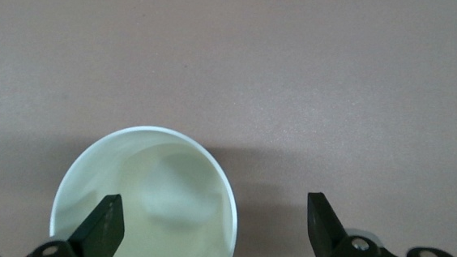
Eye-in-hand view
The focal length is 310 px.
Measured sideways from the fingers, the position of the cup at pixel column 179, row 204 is 2.5 cm left.
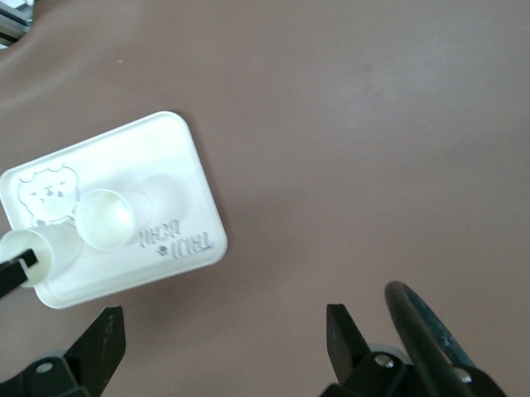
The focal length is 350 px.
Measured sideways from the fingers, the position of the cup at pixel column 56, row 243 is 23.4 cm left.
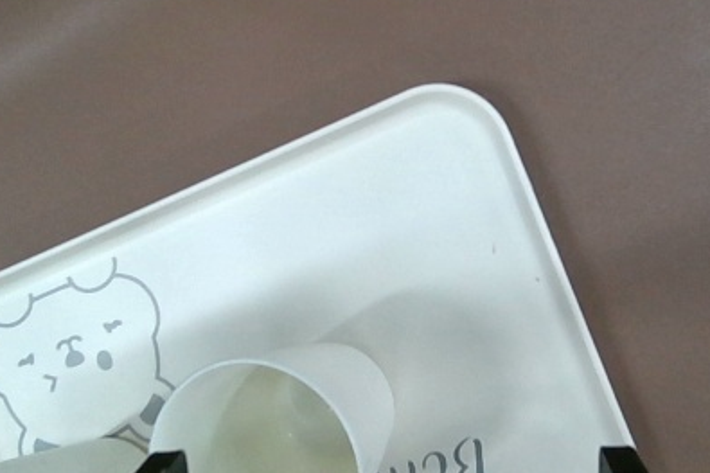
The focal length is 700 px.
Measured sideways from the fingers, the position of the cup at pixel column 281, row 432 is 5.7 cm left.
